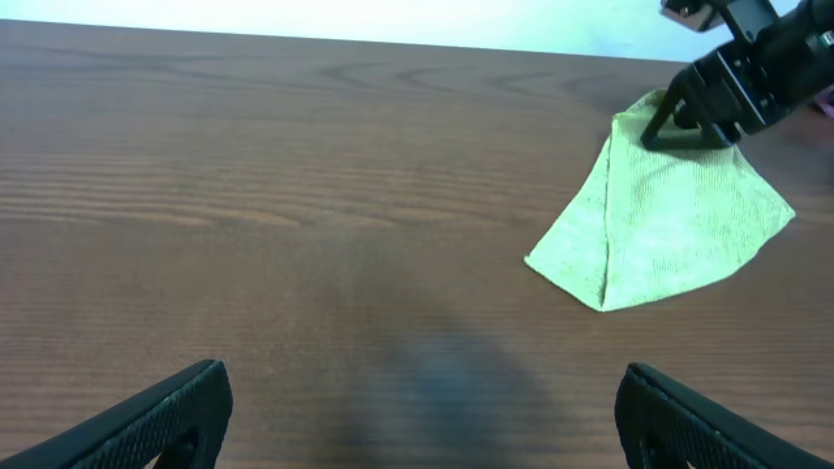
Prompt: The gripper must shift which way to line up with the cloth at (673, 215), left or right?
Response: right

Prompt: How far is it, along the gripper's heading, from the fingertips to the cloth at (673, 215)? In cm, please. Number only.
Response: 26

